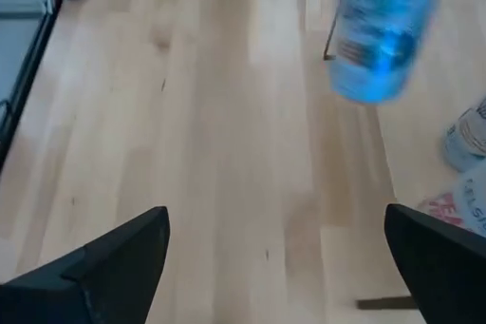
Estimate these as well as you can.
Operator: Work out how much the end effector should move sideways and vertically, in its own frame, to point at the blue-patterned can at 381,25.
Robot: 6.9 centimeters to the right and 7.2 centimeters up
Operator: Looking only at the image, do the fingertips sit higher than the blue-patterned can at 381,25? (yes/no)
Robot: No
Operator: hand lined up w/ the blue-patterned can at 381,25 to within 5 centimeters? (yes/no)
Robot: No
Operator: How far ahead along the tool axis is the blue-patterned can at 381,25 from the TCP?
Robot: 10.2 centimeters
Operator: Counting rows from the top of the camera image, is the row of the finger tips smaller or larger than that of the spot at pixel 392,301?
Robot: Smaller
